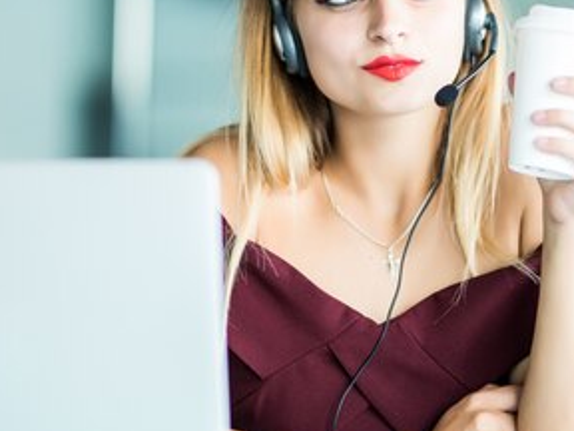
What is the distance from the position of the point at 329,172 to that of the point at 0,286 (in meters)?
0.94

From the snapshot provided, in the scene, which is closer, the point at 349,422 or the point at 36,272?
the point at 36,272

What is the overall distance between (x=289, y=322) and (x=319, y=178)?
0.22 m

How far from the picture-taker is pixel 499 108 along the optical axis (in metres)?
2.02

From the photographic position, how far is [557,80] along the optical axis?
1.41 metres

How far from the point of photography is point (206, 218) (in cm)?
115

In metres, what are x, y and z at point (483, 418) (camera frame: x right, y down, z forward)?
(0.21, 0.21, 1.71)

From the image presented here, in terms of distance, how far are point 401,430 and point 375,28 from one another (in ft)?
1.53

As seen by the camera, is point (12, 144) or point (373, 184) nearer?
point (373, 184)

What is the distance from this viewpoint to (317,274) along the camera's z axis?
6.61 ft

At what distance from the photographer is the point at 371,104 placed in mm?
1882

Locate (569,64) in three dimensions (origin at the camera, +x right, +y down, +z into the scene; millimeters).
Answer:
(246, -131, 1408)

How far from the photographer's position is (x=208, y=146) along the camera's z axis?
2103 mm

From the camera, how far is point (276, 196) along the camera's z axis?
207 cm

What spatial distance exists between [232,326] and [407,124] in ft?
1.09

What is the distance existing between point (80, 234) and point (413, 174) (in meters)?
0.92

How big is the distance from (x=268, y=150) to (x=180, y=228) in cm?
90

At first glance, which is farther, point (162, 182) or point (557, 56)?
point (557, 56)

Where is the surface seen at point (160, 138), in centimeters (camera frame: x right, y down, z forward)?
(-31, -19, 398)

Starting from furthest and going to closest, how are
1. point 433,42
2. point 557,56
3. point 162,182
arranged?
point 433,42 → point 557,56 → point 162,182

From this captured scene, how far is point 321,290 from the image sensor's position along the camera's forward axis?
197 cm

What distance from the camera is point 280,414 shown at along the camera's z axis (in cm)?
194

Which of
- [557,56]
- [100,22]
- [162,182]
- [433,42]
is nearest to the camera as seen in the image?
[162,182]
